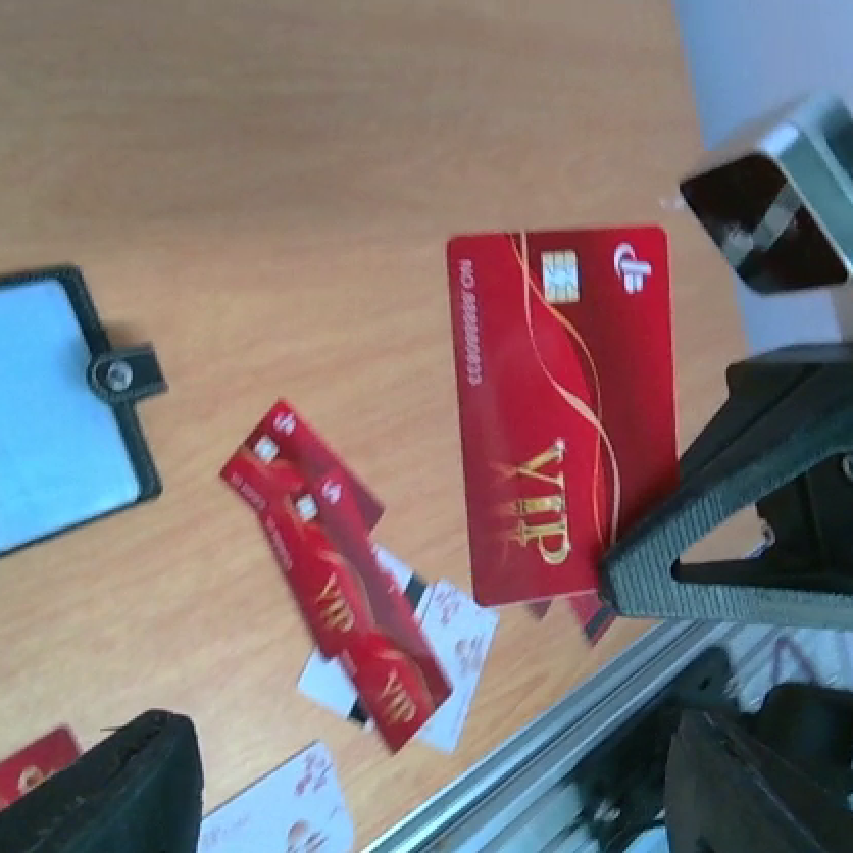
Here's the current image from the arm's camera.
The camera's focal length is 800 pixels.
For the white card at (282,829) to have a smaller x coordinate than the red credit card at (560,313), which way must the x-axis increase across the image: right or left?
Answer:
right
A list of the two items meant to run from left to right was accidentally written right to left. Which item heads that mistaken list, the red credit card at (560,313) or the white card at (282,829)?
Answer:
the red credit card
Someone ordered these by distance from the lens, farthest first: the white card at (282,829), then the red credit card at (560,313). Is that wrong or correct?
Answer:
correct
